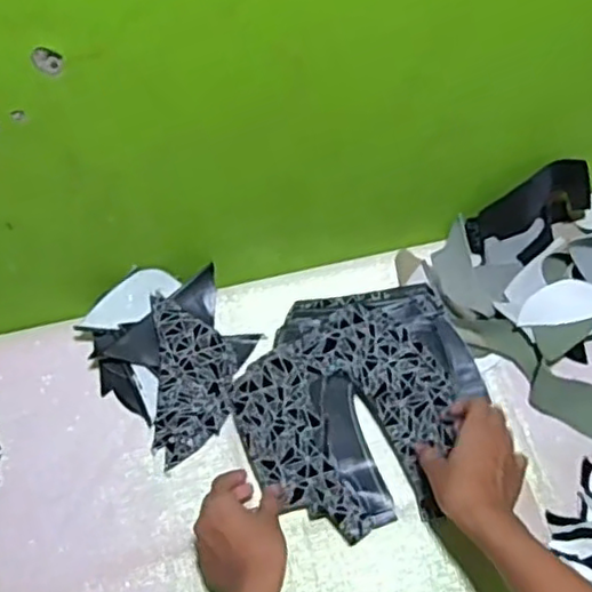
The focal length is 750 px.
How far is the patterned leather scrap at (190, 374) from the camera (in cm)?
75.4
